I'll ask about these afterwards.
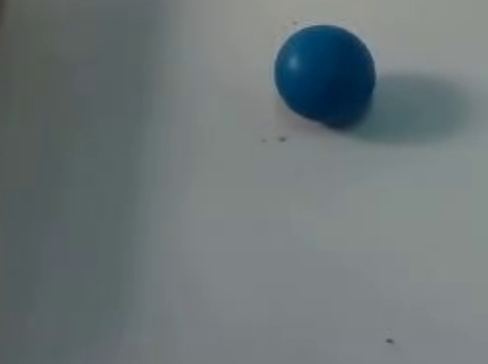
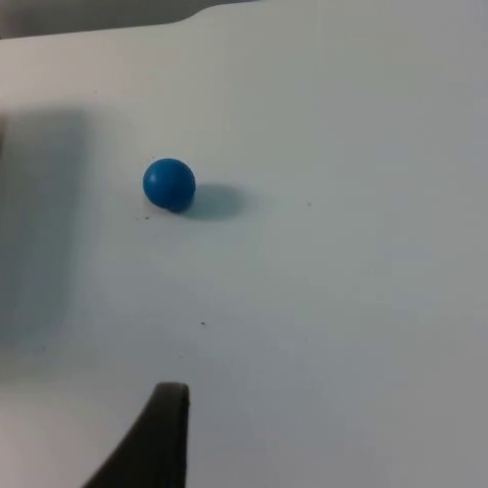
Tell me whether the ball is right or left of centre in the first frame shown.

right

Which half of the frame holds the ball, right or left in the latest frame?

left

